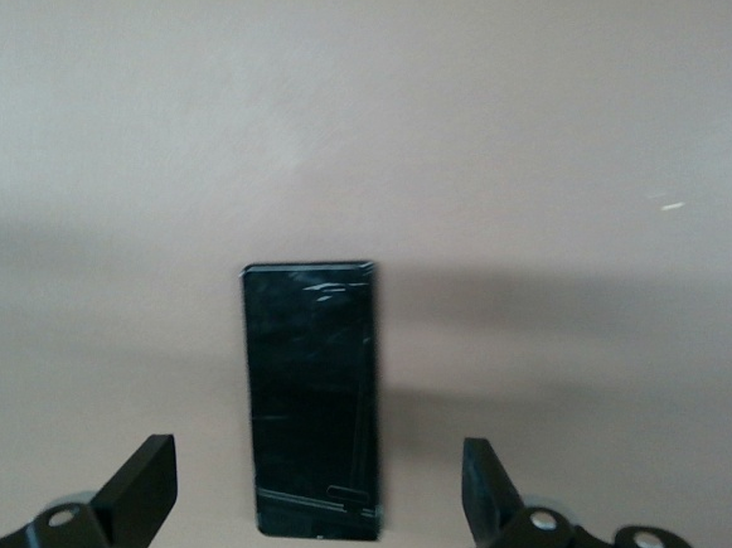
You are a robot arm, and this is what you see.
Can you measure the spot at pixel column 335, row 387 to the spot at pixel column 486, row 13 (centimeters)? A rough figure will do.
21cm
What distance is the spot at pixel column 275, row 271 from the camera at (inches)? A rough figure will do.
10in
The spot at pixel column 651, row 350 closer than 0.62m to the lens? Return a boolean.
true
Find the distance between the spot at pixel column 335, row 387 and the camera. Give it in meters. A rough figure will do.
0.27m
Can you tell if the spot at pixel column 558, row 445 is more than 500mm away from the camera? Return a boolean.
false
